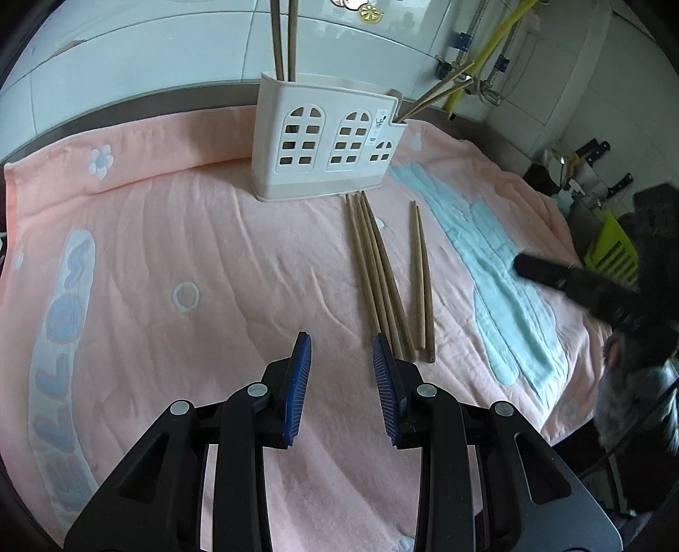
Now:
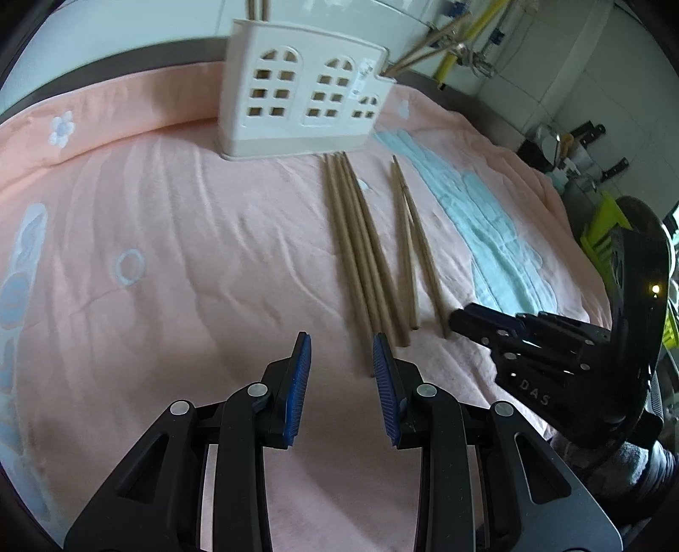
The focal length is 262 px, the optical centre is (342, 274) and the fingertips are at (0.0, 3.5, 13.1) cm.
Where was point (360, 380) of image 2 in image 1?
[374, 391]
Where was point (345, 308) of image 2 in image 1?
[364, 333]
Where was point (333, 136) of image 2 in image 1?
[354, 178]
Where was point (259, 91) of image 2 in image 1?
[289, 143]
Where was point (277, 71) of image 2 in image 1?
[304, 126]
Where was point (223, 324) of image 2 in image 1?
[269, 346]
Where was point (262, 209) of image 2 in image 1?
[295, 249]
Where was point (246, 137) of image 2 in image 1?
[278, 182]
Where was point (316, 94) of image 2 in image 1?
[338, 144]
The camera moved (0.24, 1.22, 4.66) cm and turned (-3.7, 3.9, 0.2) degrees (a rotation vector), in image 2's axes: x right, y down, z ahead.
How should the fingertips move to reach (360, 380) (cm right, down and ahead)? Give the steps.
Same point in image 1: (374, 391)
Lens distortion: too large to triangulate
Depth by eye ≈ 14.8 cm
Right of the camera ≈ 1.1 cm
Down from the camera ≈ 6.3 cm
From the fingertips = (right, down, depth) - fingertips = (1.1, 6.3, 14.8) - (0.0, 3.5, 13.1) = (1.1, 2.8, 1.7) cm
Would the fingertips close on that exact spot? no
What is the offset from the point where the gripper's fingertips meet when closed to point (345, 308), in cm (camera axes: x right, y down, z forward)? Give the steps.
Same point in image 1: (364, 333)
Lens distortion: small
Without the rotation = (364, 333) rotated by (3.7, -3.9, -0.2) degrees = (346, 315)
Disparity in y = 315 - 308 = 7 px, too small to triangulate
Depth by eye ≈ 17.3 cm
Right of the camera = (x - centre x) * depth / focal length = (345 - 342) * 17.3 / 262 = 0.2 cm
Down from the camera = (y - centre y) * depth / focal length = (308 - 274) * 17.3 / 262 = 2.2 cm
From the fingertips = (right, down, depth) - fingertips = (0.2, 2.2, 17.3) - (0.0, 3.5, 13.1) = (0.2, -1.3, 4.2) cm
Would the fingertips close on that exact spot? no
